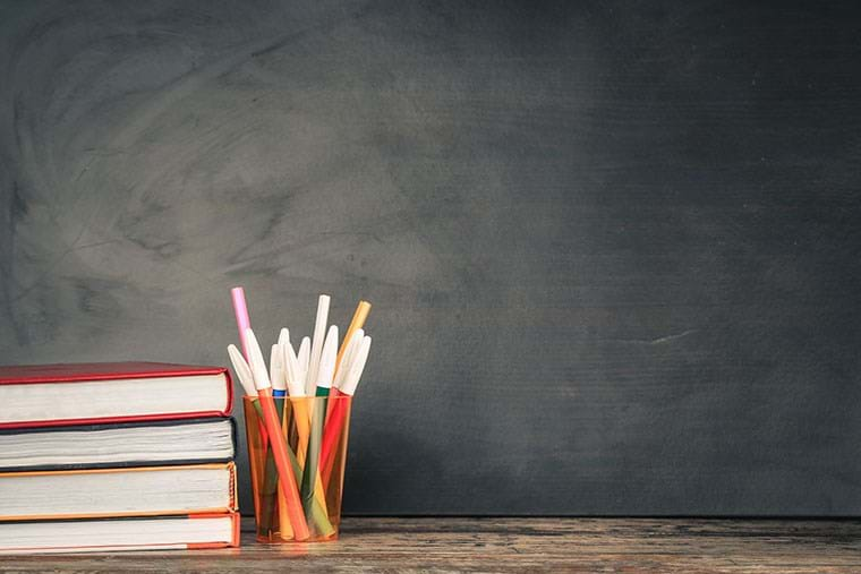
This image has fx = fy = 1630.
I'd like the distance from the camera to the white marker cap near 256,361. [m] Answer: Approximately 1.12 m.
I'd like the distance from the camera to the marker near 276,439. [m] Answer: Approximately 1.11 m.
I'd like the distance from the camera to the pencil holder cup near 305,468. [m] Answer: Approximately 1.12 m.
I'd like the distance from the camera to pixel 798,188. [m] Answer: Approximately 1.29 m.
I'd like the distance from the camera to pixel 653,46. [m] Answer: Approximately 1.29 m.
